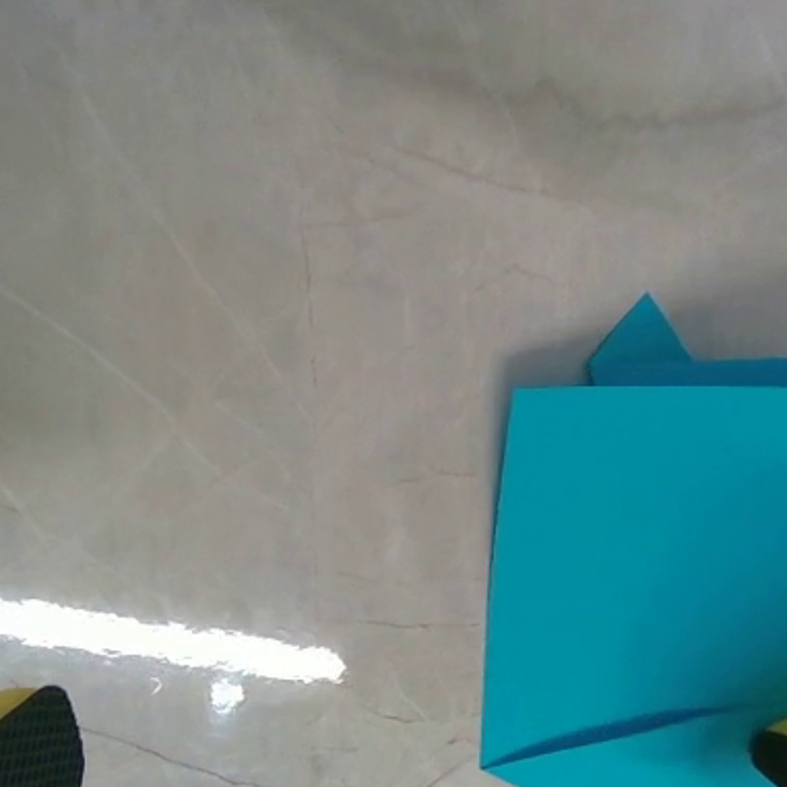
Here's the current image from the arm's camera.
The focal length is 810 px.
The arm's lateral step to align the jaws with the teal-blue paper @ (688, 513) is 5.6 centimeters right.
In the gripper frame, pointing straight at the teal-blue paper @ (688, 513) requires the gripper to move down.
